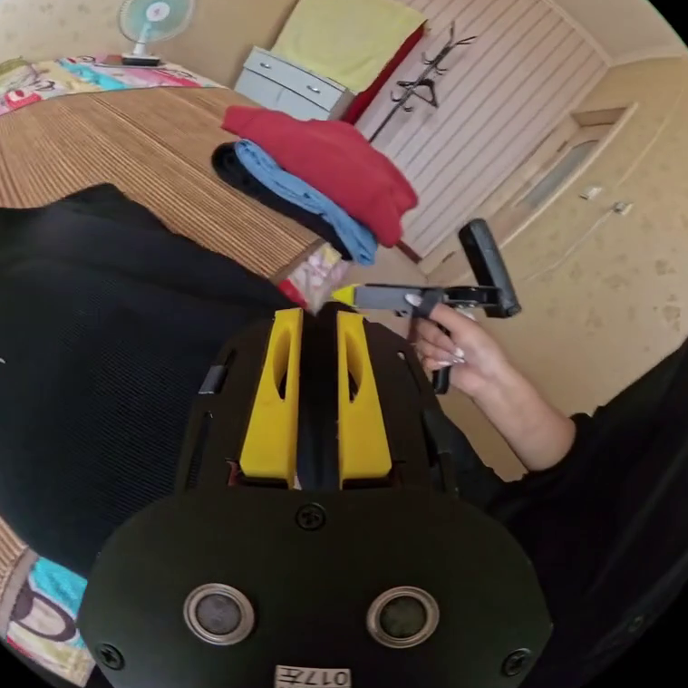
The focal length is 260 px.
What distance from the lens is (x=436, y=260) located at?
2.41 meters

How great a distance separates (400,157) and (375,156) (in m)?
1.91

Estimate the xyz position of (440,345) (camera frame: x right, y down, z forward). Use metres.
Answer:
(0.097, 0.003, 0.247)

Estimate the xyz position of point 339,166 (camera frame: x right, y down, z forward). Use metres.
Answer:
(-0.003, -0.300, 0.371)

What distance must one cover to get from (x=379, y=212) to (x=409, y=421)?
0.43 meters

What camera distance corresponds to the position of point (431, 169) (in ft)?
6.06

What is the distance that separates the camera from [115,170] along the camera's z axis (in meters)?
0.23

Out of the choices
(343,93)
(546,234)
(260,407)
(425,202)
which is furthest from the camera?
(425,202)

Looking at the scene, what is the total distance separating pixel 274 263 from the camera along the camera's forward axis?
33.7cm

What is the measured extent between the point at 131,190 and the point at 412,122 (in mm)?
2279

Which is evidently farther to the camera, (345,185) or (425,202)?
(425,202)

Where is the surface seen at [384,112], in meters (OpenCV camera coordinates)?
(0.382, -1.866, 1.549)

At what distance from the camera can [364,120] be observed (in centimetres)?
162.1

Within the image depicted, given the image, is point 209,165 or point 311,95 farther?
point 311,95

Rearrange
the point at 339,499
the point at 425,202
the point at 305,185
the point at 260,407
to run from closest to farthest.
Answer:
the point at 339,499 < the point at 260,407 < the point at 305,185 < the point at 425,202

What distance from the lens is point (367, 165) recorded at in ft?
1.31

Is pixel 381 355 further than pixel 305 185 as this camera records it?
No

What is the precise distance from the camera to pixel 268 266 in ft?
1.07

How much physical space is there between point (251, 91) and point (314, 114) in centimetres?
60.0

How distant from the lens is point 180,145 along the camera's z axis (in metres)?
0.35

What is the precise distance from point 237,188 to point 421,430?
1.557 ft

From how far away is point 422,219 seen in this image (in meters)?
2.21

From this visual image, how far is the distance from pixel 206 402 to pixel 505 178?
2656 mm
